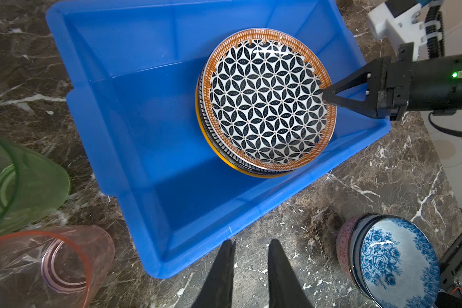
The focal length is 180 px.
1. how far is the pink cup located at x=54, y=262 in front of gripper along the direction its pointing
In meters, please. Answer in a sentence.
To be level with the pink cup located at x=54, y=262, the gripper must still advance 0.062 m.
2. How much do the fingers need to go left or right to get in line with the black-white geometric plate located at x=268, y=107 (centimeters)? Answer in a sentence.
The lateral shift required before the jaws line up with the black-white geometric plate located at x=268, y=107 is 3.1 cm to the right.
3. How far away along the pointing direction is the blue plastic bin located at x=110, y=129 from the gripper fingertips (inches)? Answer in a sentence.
The along-axis distance from the fingertips to the blue plastic bin located at x=110, y=129 works out to 3.5 in.
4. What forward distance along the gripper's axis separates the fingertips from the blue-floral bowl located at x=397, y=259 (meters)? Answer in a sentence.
To be level with the blue-floral bowl located at x=397, y=259, the gripper must still advance 0.114 m.
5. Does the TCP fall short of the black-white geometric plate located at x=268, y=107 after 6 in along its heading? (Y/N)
Y
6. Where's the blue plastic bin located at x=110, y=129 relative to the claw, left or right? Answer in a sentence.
Relative to the end effector, the blue plastic bin located at x=110, y=129 falls on the left.
